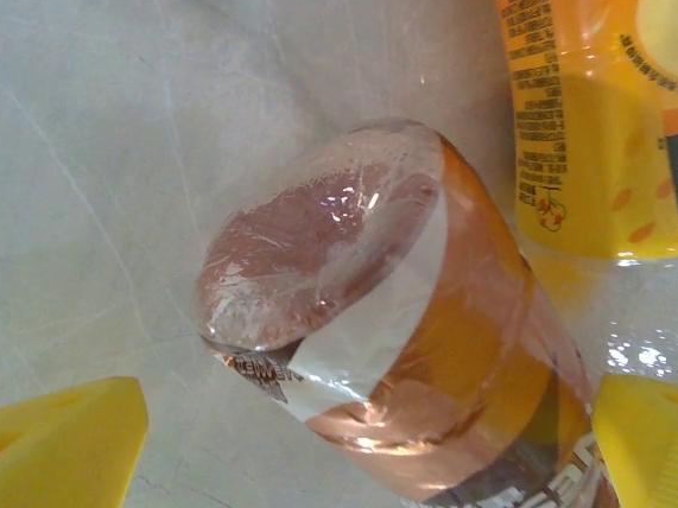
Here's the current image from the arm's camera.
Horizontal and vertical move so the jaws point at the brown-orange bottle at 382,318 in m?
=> right 0.002 / up 0.034
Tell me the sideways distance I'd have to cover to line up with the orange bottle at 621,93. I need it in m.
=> right 0.053
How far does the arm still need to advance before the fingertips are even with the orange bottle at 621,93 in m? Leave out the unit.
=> 0.031
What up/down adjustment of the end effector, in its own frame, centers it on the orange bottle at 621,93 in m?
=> up 0.055
